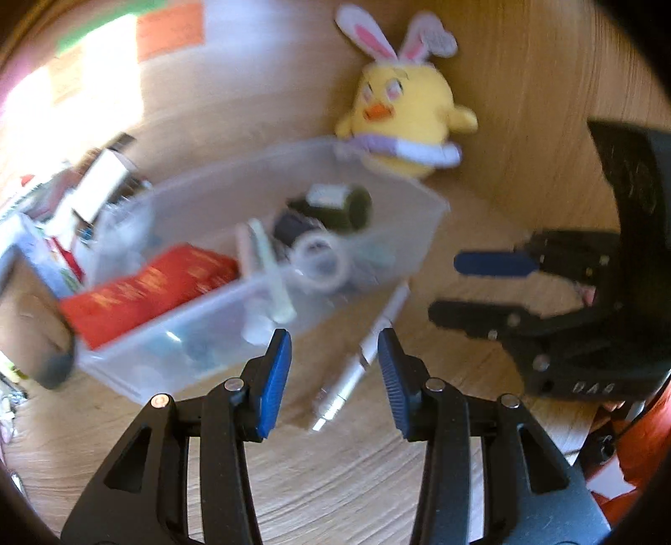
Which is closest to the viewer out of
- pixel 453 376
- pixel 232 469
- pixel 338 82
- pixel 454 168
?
pixel 232 469

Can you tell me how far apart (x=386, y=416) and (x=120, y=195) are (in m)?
0.327

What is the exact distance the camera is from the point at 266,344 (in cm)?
16.5

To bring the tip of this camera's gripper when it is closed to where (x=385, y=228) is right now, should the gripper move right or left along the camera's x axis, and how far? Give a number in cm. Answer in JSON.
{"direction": "right", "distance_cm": 2.9}

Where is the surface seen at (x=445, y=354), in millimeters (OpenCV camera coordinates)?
(81, 61, 172)

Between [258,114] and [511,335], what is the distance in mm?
360

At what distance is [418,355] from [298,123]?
0.339 m

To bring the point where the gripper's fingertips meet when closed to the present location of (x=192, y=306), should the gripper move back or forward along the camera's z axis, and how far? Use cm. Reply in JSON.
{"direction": "back", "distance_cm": 2.6}

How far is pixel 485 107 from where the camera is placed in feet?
0.842

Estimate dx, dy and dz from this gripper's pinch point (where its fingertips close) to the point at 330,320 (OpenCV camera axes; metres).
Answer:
(-0.004, 0.001, 0.059)

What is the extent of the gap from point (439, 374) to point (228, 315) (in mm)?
142

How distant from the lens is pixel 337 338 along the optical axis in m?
0.180

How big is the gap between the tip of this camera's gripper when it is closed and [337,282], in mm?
40

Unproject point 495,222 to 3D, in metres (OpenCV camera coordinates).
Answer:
(0.215, -0.065, 0.294)

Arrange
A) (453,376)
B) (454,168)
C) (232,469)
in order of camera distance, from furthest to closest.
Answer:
(454,168), (453,376), (232,469)

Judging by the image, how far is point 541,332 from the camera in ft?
0.256

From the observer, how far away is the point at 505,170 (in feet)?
0.923

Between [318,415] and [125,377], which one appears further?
[318,415]

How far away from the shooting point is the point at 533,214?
0.884ft

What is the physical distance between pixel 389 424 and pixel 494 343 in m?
0.109

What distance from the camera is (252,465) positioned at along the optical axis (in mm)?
115

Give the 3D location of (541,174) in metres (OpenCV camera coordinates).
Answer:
(0.264, -0.125, 0.235)

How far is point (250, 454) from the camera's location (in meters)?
0.120

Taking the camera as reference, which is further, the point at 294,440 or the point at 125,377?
the point at 294,440

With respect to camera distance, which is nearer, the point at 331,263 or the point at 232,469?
the point at 232,469

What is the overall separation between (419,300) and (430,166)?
18.8 centimetres

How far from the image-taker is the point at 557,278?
22.7 centimetres
